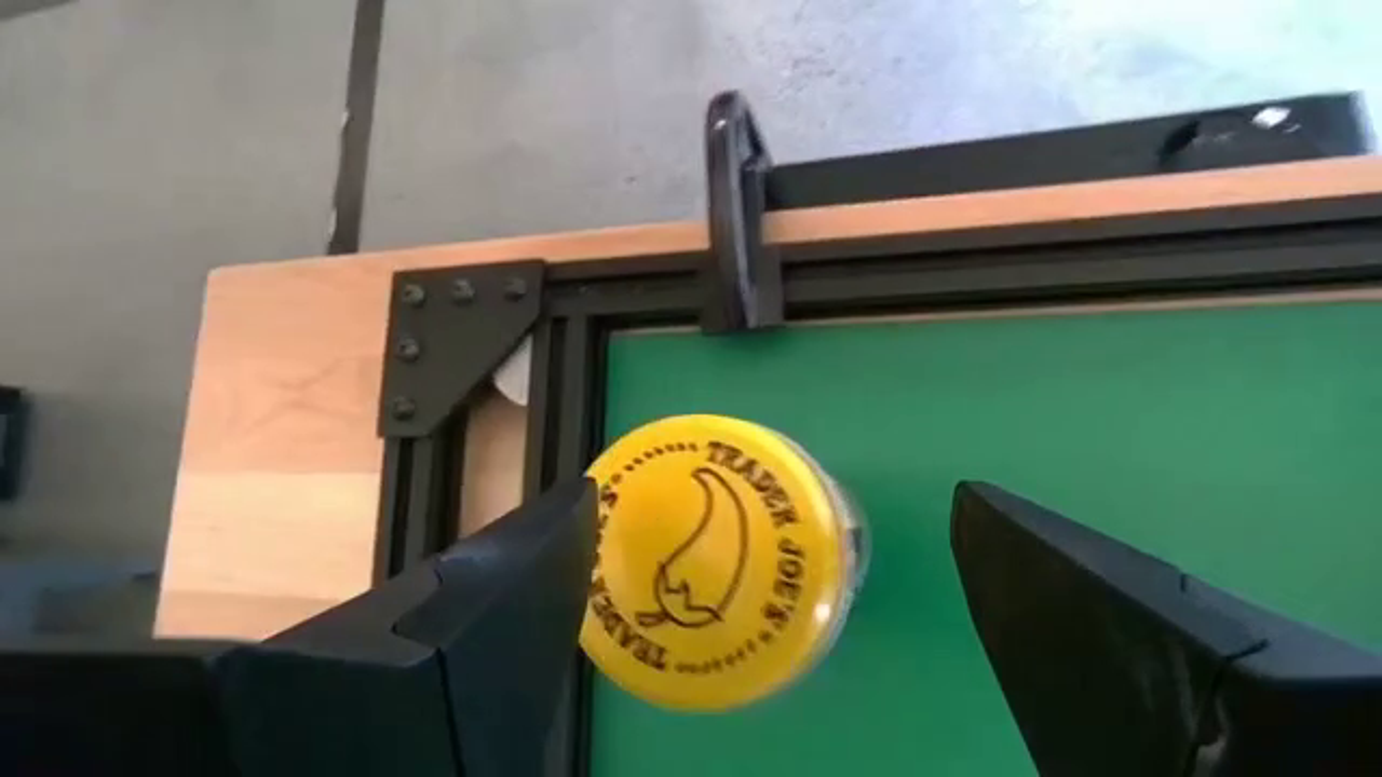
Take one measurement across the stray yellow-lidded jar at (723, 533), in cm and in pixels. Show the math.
True span ≈ 4.7 cm
Endpoints: (714, 710), (729, 417)
Apparent span = √((729 - 714)² + (710 - 417)²) = 293 px
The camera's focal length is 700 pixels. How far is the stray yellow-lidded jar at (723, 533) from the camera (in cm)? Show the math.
Distance = focal length · true span / apparent span = 700 · 4.7 / 293 = 11.2 cm
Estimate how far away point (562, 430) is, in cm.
22.7
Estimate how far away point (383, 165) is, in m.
1.391
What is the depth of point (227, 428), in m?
0.288
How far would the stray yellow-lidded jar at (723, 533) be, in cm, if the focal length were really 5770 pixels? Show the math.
Distance = focal length · true span / apparent span = 5770 · 4.7 / 293 = 92.6 cm
